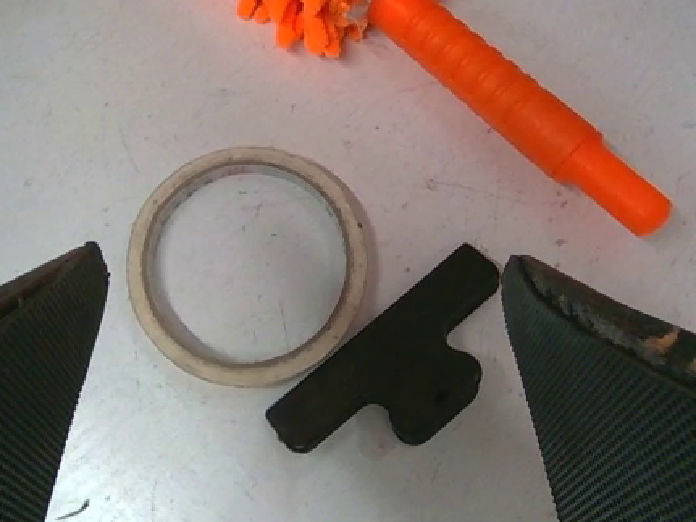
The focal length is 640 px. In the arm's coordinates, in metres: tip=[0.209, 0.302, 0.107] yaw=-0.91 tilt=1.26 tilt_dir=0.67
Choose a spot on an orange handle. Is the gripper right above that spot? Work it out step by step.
Orange handle: pixel (557, 139)
Spot straight below the gripper: (311, 332)
Gap right in the picture: about 0.091 m
Gap up in the picture: about 0.066 m
Picture right, in the arm's axes = (cos(yaw), sin(yaw)) = (cos(-0.91), sin(-0.91)) = (0.614, -0.790)
Picture up, in the arm's axes = (-sin(yaw), cos(yaw)) = (0.790, 0.614)
Move = gap right * picture right + gap up * picture up = 0.091 * (0.614, -0.790) + 0.066 * (0.790, 0.614) = (0.108, -0.031) m
New position = tip + move = (0.209, 0.302) + (0.108, -0.031) = (0.317, 0.271) m
Distance to move = sqrt(0.108^2 + (-0.031)^2) = 0.112 m
Lined up (within 0.02 m)? 0.112 >= 0.02, so no
